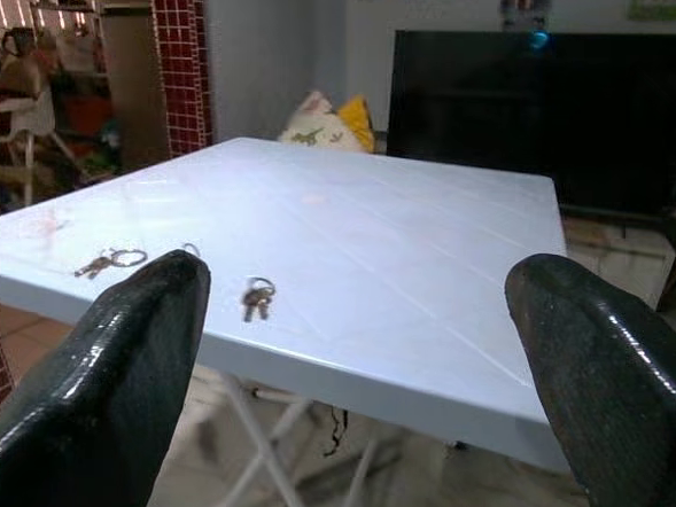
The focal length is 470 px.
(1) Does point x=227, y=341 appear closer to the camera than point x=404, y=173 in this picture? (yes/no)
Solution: yes
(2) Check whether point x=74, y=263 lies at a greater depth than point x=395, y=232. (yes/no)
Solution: no
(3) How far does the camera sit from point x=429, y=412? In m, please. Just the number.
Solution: 0.354
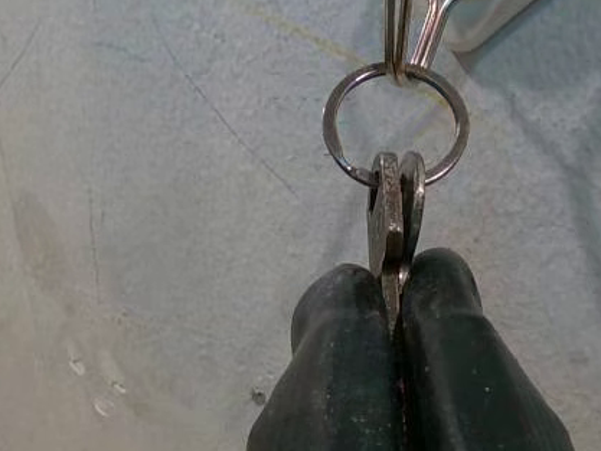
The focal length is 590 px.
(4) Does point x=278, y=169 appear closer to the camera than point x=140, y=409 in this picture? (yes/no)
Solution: yes
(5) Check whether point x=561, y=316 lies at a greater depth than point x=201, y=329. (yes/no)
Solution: no
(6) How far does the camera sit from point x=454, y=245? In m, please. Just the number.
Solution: 0.136
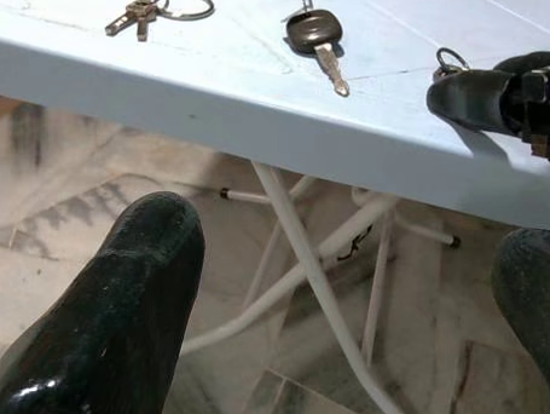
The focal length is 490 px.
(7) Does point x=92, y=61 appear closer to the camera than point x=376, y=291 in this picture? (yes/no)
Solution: yes
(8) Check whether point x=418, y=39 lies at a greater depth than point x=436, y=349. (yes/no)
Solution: no
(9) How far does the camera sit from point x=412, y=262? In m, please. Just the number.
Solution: 1.043
